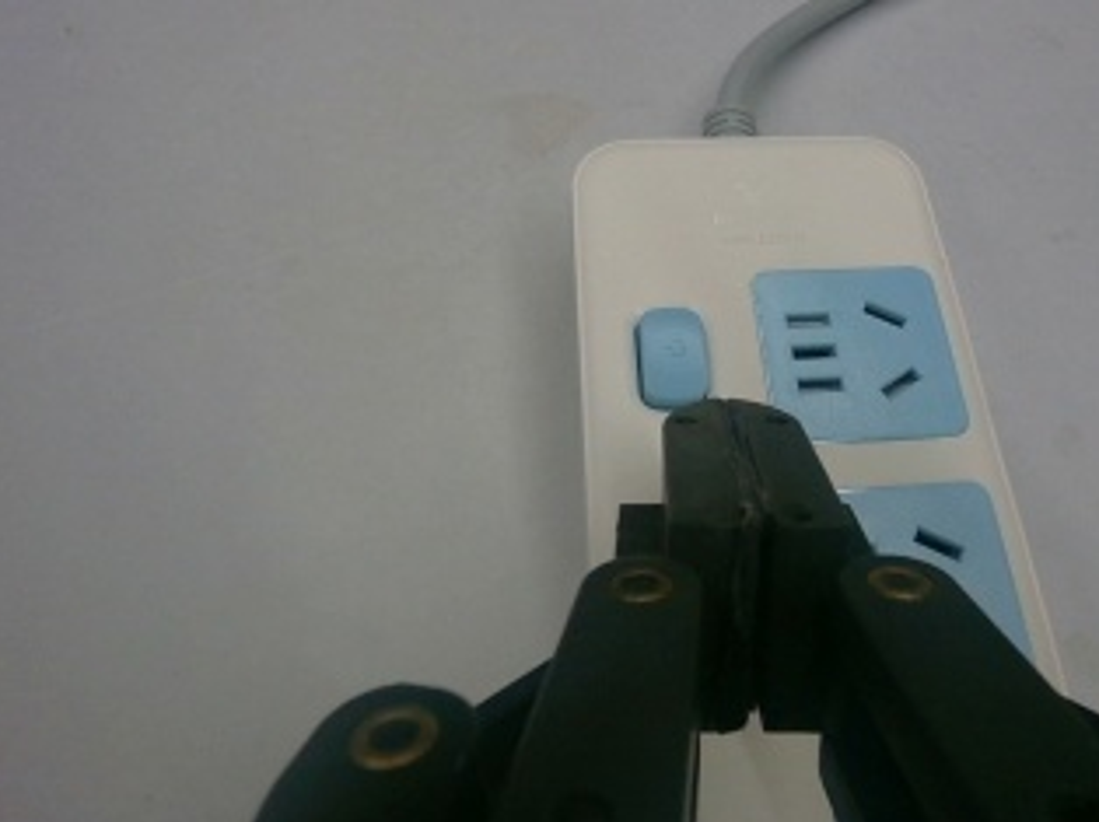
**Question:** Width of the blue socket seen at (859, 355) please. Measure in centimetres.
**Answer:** It measures about 3.3 cm.

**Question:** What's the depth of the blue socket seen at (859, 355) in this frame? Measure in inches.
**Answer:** About 5.2 in.

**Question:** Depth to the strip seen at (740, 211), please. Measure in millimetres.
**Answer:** Roughly 143 mm from the viewpoint.

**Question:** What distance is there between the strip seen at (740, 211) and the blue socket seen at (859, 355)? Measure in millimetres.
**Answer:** Somewhere around 36 mm.

